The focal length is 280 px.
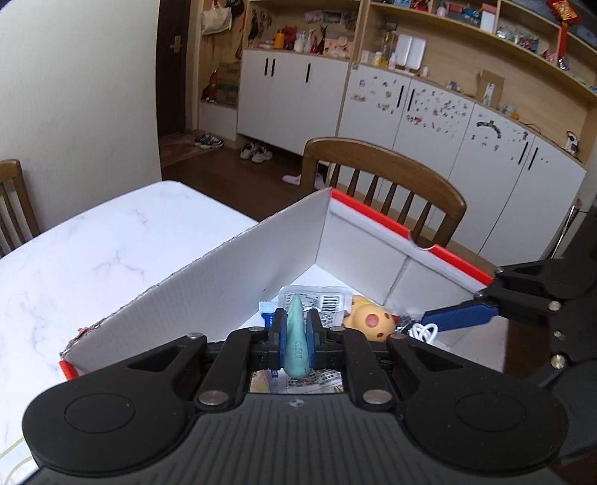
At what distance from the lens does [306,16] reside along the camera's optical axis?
1.749 meters

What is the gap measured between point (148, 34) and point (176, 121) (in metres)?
2.110

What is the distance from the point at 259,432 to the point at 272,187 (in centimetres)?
208.6

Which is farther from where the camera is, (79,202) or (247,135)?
(247,135)

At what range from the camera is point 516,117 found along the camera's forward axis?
3.907 feet

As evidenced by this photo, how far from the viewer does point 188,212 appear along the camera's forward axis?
0.405 metres

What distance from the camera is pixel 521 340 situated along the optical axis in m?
1.186

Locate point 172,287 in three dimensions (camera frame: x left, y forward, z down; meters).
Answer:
(0.080, 0.169, 0.025)

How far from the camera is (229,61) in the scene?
2.194m

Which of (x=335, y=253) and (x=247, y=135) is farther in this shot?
(x=247, y=135)

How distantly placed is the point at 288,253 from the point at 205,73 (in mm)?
2907

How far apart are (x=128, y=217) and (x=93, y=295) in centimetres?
15.5

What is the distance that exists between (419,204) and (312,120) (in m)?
0.969

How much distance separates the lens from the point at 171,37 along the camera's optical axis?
195.6 cm

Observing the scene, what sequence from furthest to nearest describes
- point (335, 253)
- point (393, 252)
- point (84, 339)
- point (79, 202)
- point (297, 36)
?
1. point (297, 36)
2. point (79, 202)
3. point (335, 253)
4. point (393, 252)
5. point (84, 339)

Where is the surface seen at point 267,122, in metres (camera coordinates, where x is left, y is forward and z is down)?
(0.234, 2.140, -1.045)

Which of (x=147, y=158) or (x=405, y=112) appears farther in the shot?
(x=405, y=112)

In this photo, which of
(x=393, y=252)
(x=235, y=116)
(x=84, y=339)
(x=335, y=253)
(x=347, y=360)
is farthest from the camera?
(x=235, y=116)

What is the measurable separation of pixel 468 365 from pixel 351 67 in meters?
1.923

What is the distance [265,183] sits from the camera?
82.98 inches

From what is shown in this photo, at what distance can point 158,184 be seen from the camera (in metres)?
0.457

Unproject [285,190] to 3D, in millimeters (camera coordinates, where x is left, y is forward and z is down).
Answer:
(77, 2051, -432)

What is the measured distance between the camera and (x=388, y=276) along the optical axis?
0.287m
